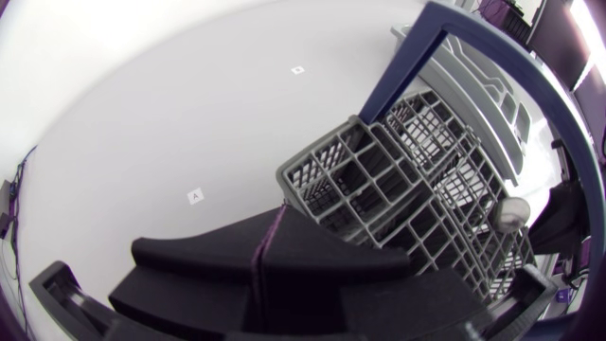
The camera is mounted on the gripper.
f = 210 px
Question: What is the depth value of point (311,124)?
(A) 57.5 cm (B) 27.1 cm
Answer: B

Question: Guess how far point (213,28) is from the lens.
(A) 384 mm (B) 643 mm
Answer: A

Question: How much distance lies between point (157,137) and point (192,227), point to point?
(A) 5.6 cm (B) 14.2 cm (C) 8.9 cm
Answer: B

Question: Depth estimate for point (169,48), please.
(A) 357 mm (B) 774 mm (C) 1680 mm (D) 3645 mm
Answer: A

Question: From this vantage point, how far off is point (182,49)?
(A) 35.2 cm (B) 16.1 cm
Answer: A

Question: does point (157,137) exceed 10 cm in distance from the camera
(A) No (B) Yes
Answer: B

